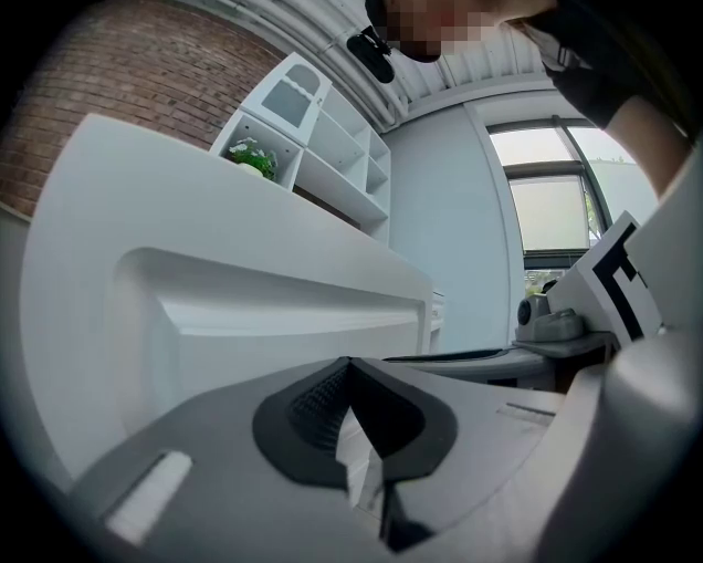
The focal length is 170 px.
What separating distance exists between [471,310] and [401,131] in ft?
6.732

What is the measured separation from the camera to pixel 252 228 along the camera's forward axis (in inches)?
3.27

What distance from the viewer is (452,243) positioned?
42.18 inches

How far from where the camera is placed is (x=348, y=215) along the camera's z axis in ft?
3.673

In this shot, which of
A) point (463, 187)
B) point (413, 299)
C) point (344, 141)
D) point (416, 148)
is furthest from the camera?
point (416, 148)

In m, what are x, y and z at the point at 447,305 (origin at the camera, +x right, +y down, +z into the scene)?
(0.649, 0.168, 1.040)

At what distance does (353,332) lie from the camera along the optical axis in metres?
0.133

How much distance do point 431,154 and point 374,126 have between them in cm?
85.6

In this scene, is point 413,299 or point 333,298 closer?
point 333,298

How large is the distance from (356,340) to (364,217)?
1114mm

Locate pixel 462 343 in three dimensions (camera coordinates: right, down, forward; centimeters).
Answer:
(71.9, 40.6, 93.3)

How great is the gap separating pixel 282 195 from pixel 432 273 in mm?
1217

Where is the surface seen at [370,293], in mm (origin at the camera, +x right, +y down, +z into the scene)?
(17, 11, 145)

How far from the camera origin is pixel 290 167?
1.843ft

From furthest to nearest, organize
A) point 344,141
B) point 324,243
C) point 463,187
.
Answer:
point 463,187 > point 344,141 > point 324,243

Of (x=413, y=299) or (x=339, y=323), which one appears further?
(x=413, y=299)

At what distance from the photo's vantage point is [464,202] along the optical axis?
3.411ft

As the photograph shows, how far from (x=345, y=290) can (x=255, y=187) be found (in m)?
0.093

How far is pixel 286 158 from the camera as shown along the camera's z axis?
0.580m

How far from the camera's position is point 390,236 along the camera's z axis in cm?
139.6

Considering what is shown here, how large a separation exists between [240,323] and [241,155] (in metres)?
0.634

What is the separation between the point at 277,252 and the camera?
94mm

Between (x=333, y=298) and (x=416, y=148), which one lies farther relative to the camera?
(x=416, y=148)
